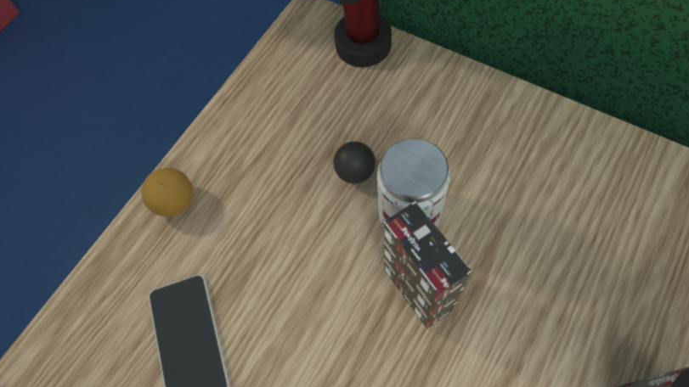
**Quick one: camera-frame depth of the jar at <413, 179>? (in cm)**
60.2 cm, roughly.

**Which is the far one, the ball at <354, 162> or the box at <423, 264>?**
The ball, it's more distant.

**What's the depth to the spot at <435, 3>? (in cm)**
Maybe 94.3 cm.

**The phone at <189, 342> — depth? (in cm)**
Roughly 66.7 cm.

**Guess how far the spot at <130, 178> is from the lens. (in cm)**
147.7 cm from the camera.

